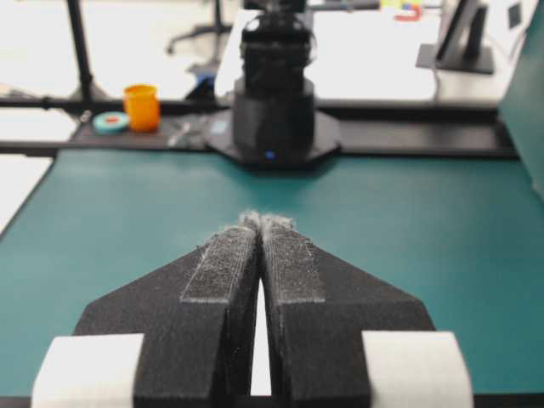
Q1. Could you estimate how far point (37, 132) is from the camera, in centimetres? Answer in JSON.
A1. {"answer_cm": 90.3}

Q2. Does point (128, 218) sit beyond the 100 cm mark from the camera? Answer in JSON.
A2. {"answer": false}

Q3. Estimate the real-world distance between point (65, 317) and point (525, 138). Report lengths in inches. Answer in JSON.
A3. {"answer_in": 24.7}

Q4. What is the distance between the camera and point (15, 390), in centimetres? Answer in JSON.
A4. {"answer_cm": 47.0}

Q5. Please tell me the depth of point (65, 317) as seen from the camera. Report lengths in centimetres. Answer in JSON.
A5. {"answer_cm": 54.3}

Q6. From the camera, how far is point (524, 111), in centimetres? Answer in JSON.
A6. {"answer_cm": 76.4}

